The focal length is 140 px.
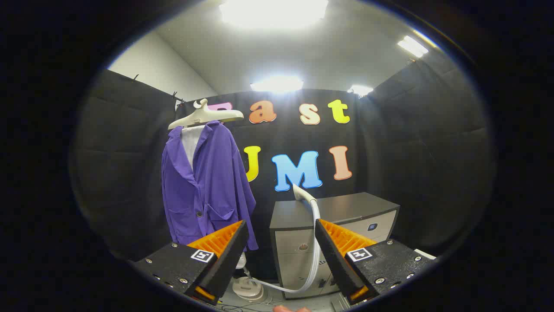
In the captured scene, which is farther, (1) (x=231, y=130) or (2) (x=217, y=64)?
(2) (x=217, y=64)

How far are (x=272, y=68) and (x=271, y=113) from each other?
2019 millimetres

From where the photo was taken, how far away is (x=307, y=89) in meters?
1.14

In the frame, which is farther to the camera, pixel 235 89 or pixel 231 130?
pixel 235 89

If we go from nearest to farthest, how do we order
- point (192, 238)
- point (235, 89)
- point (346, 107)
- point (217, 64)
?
1. point (192, 238)
2. point (346, 107)
3. point (217, 64)
4. point (235, 89)

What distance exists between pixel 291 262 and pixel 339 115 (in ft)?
4.06

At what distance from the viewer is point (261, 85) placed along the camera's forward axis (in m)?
2.69

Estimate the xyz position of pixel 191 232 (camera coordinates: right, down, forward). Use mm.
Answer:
(-343, 309, 392)

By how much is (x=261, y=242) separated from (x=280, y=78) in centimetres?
326.1

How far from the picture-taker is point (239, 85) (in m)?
2.73

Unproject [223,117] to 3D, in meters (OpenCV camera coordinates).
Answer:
(-0.230, -0.202, 0.512)

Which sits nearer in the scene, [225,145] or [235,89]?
[225,145]

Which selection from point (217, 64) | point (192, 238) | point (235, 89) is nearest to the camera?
point (192, 238)

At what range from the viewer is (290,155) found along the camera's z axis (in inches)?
41.10

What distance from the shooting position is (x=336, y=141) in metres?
1.07

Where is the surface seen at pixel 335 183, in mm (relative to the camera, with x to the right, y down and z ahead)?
(416, 189, 1022)

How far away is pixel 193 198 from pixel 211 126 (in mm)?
313

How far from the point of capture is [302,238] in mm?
407

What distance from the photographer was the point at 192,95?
179.7cm

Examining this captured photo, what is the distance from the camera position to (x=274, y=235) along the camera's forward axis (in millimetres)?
408

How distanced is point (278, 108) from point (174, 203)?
1043mm

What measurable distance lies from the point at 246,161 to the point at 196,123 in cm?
56.7

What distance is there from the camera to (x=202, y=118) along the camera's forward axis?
0.51 meters
